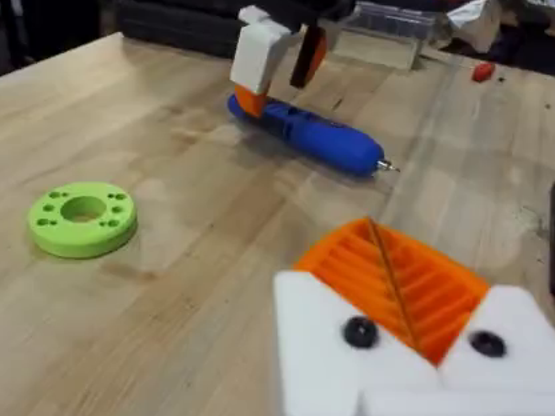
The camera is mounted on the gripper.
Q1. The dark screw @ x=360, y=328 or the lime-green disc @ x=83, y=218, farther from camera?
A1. the lime-green disc

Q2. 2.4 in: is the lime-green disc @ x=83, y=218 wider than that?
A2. yes

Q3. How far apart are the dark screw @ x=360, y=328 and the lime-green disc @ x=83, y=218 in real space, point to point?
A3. approximately 36.0 cm

